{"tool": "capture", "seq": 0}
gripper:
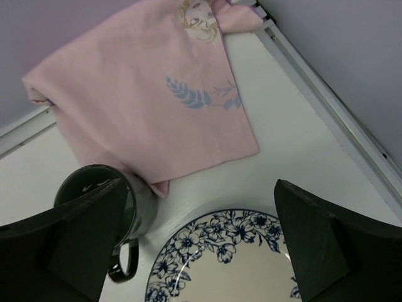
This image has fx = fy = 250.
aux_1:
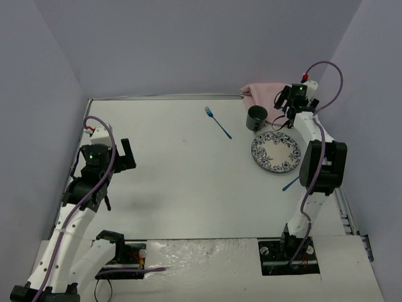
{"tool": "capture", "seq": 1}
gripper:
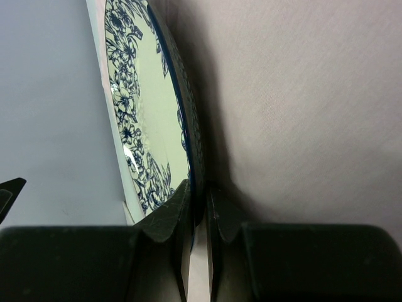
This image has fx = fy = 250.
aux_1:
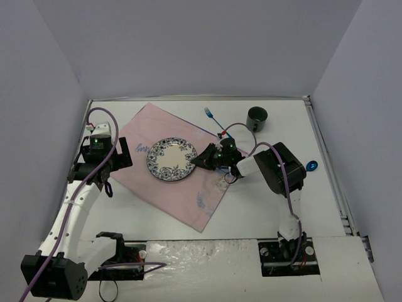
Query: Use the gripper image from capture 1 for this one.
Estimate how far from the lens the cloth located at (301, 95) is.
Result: 7.5 cm.
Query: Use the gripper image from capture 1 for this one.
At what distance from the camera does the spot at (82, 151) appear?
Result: 64.5 cm.
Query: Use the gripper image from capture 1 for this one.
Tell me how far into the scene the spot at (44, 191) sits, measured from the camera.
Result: 63.0 cm.
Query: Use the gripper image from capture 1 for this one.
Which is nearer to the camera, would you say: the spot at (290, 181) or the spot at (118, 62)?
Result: The spot at (290, 181).
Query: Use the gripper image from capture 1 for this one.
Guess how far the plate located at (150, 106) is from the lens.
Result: 21.3 cm.
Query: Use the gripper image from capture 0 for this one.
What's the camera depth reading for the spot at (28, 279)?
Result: 6.7 cm.
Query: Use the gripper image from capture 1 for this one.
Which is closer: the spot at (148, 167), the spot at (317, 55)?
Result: The spot at (317, 55).
